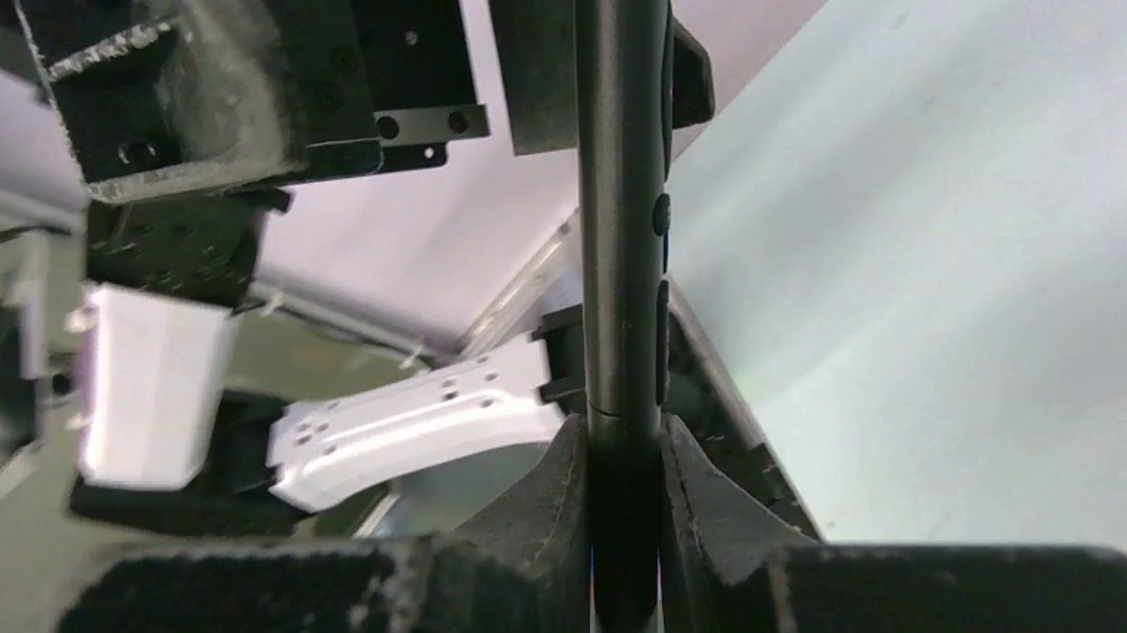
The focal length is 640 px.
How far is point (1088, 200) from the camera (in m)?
0.37
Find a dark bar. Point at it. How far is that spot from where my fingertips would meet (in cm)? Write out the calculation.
Where the fingertips would meet: pixel (626, 429), depth ~ 14.9 cm
Dark bar: pixel (634, 165), depth ~ 9.3 cm
Forward = object depth - fingertip depth = 9.3 - 14.9 = -5.6 cm
Right of the fingertips ~ 0.1 cm
Down from the fingertips ~ -4.5 cm
Total distance = sqrt(forward**2 + right**2 + down**2) = sqrt((-5.6)**2 + 0.1**2 + (-4.5)**2) = 7.2 cm
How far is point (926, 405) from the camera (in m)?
0.39
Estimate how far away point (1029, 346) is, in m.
0.36
